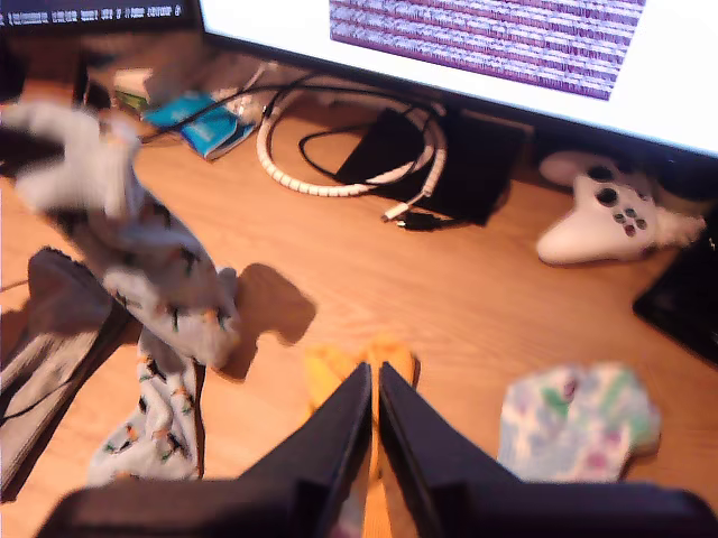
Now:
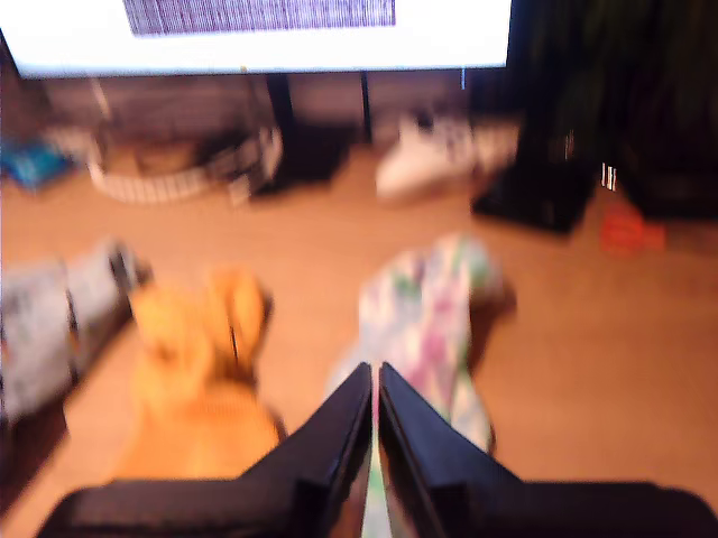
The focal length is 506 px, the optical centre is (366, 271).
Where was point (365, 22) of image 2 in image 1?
[577, 91]
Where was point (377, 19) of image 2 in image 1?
[591, 92]
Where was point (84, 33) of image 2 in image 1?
[281, 25]
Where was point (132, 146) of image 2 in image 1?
[296, 121]
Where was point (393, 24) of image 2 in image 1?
[606, 99]
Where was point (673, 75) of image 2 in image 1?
out of view
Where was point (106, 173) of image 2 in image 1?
[271, 154]
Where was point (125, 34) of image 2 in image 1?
[322, 36]
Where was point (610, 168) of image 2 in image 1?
out of view
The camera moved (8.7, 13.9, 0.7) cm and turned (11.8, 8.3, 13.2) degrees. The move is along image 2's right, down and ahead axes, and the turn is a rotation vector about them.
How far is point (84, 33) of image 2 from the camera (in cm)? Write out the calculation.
Match in image 1: (281, 25)
Lens distortion: small
Corrected for the turn = (281, 25) rotated by (-11.8, -8.3, -13.2) degrees = (171, 168)
Shift in y = 168 − 33 = 135 px
Pixels from centre = 168 − 271 = -103 px
Depth = (focal length × move down − pixels from centre × move ahead) ÷ shift = (506 × 13.9 − (-103) × 0.7) ÷ 135 = (7033.4 − (-72.1)) ÷ 135 = 7105.5 ÷ 135 = 52.6 cm
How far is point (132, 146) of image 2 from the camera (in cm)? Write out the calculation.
Match in image 1: (296, 121)
Lens distortion: small
Corrected for the turn = (296, 121) rotated by (-11.8, -8.3, -13.2) degrees = (203, 253)
Shift in y = 253 − 146 = 107 px
Pixels from centre = 253 − 271 = -18 px
Depth = (focal length × move down − pixels from centre × move ahead) ÷ shift = (506 × 13.9 − (-18) × 0.7) ÷ 107 = (7033.4 − (-12.6)) ÷ 107 = 7046 ÷ 107 = 65.9 cm
